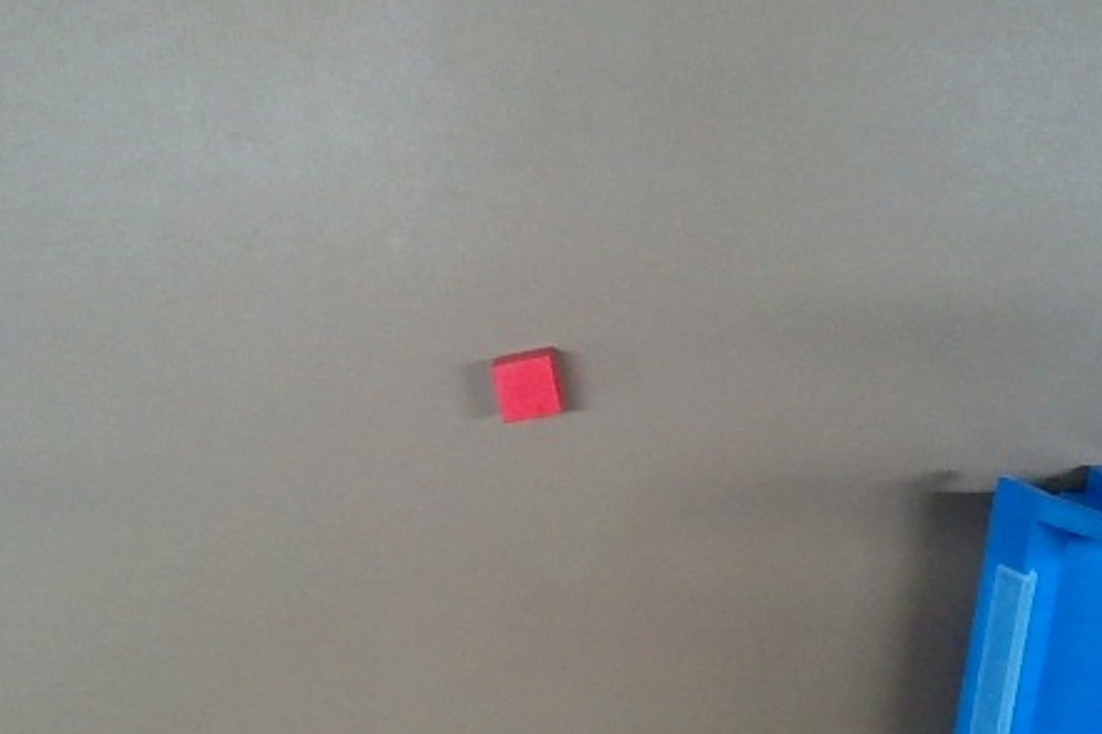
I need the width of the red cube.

1.5 in

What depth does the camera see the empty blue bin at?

22.0 in

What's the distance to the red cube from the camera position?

21.9 in

